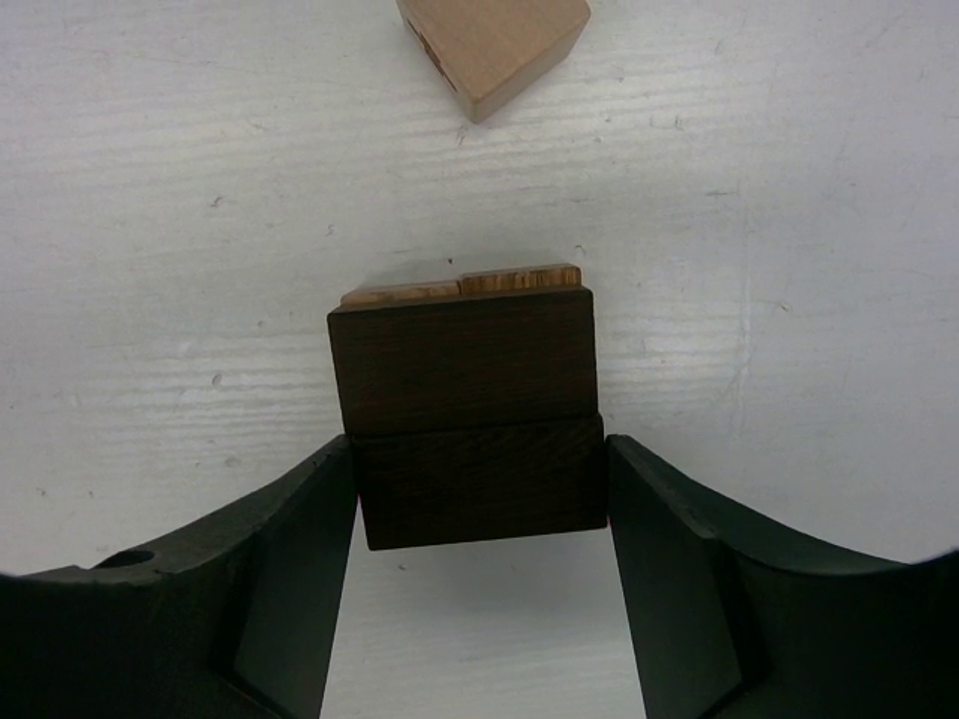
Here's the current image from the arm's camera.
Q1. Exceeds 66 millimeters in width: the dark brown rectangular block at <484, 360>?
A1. No.

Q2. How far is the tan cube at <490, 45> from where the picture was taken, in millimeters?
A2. Maybe 117 millimeters.

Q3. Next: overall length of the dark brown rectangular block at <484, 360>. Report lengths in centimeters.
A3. 6 centimeters or so.

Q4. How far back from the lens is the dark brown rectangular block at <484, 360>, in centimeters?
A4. About 13 centimeters from the camera.

